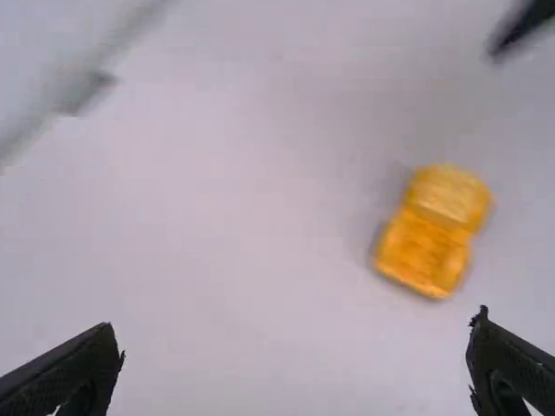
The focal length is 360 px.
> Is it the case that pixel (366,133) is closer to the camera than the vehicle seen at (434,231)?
No.
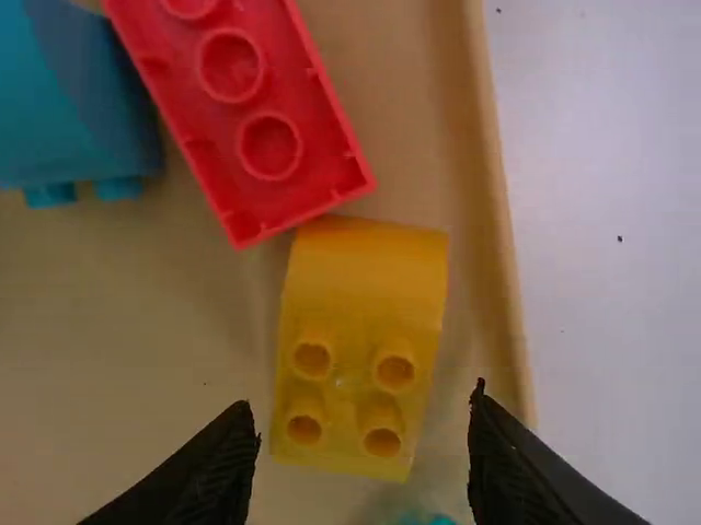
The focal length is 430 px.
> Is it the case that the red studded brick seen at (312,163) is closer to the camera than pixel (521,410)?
Yes.
